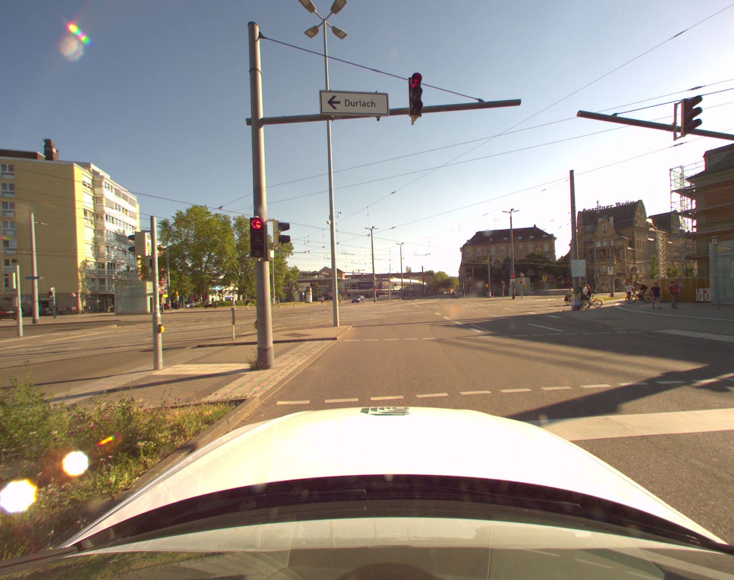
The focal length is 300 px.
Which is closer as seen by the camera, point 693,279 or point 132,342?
point 132,342

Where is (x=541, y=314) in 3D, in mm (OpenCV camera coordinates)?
(11865, 1624, 19609)

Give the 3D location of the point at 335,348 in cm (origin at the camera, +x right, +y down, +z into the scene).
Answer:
(-90, 168, 869)

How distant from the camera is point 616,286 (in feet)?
248

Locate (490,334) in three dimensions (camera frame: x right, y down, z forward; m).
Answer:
(4.77, 1.70, 11.17)

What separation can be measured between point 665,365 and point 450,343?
4.95m

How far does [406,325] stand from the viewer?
15.0 meters

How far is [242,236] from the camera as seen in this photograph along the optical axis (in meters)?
68.7

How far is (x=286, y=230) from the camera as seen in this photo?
6704 mm

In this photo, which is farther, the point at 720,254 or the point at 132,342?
the point at 720,254

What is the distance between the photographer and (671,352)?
7.11 m

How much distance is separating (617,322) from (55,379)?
20.4m

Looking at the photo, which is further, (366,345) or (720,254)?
(720,254)

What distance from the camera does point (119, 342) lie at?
1217 centimetres

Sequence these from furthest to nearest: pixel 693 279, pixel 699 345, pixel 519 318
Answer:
pixel 693 279, pixel 519 318, pixel 699 345

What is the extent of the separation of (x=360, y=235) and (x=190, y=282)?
176ft

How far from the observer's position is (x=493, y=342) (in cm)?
917

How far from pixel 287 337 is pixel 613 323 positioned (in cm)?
1481

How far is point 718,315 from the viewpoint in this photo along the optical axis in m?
13.3

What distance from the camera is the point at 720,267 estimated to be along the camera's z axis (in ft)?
60.6

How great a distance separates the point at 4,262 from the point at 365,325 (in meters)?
60.5

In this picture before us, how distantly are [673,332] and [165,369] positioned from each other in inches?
647

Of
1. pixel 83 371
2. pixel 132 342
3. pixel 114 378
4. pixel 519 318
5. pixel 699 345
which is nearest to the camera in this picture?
pixel 114 378
